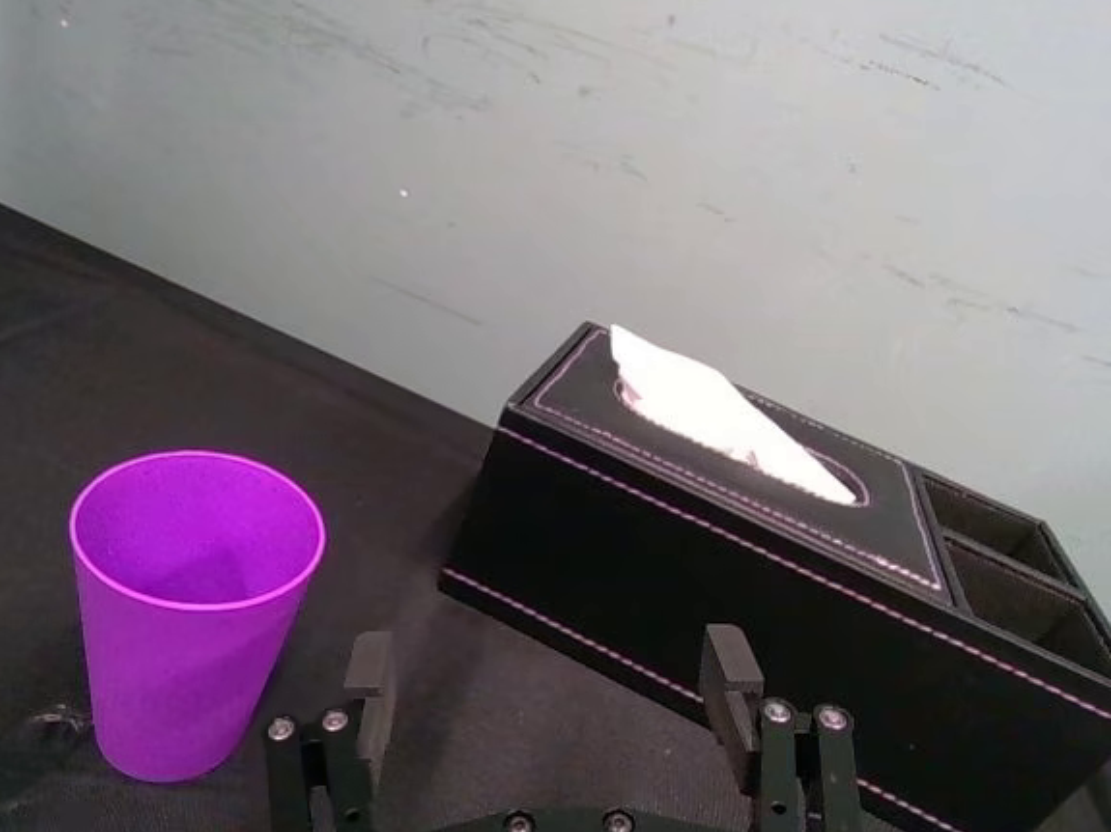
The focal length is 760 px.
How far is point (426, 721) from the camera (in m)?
0.27
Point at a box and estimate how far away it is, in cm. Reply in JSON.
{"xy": [924, 607], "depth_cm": 25.6}
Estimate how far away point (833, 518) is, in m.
0.29
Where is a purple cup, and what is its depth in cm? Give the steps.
Pixel: (198, 545)
Opposite edges: (187, 450), (225, 758)
Size in pixels = sqrt((225 - 187)**2 + (758 - 450)**2) = 310 px
Physical size ~ 9.4 cm
Depth = focal length * physical size / size in pixels = 760 * 9.4 / 310 = 23.0 cm
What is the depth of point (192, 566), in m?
0.25
